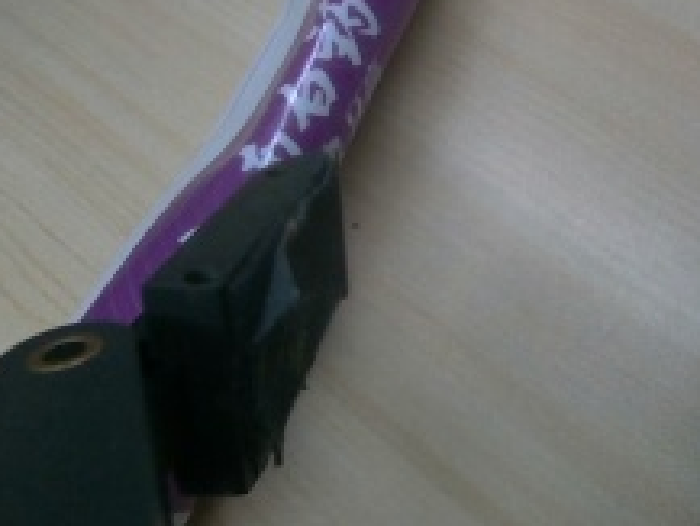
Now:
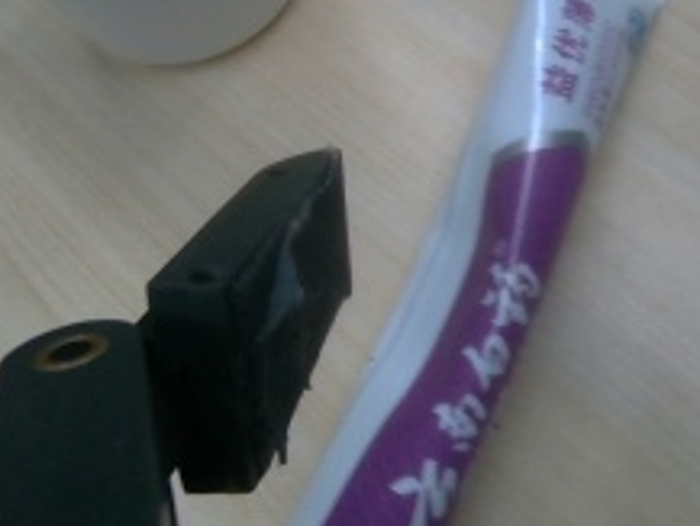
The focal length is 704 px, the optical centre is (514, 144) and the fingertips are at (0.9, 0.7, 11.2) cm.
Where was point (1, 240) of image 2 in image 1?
out of view
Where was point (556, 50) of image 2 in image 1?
out of view
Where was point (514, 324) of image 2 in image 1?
[343, 61]
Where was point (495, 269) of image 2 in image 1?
[322, 4]
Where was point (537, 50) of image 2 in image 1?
out of view
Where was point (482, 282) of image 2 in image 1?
[310, 22]
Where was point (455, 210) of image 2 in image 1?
out of view
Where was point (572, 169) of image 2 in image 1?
out of view
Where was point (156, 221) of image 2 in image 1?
out of view
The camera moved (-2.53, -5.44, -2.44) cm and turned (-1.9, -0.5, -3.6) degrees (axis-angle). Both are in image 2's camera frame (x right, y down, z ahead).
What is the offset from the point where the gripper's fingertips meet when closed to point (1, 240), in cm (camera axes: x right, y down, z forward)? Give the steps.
In image 1: out of view, so can't triangulate
Estimated depth ≈ 18.7 cm
Right of the camera ≈ -13.8 cm
Down from the camera ≈ 2.6 cm
From the fingertips = (right, down, depth) - fingertips = (-13.8, 2.6, 18.7) - (0.9, 0.7, 11.2) = (-14.7, 1.9, 7.5) cm
Is that point where the fingertips would close? no
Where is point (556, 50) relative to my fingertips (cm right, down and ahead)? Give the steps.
In image 1: out of view, so can't triangulate
Estimated depth ≈ 16.0 cm
Right of the camera = (x - centre x) × depth / focal length = (556 - 514) × 16.0 / 704 = 1.0 cm
Down from the camera = (y - centre y) × depth / focal length = (50 - 144) × 16.0 / 704 = -2.1 cm
From the fingertips = (right, down, depth) - fingertips = (1.0, -2.1, 16.0) - (0.9, 0.7, 11.2) = (0.1, -2.8, 4.8) cm
Is that point where the fingertips would close? no
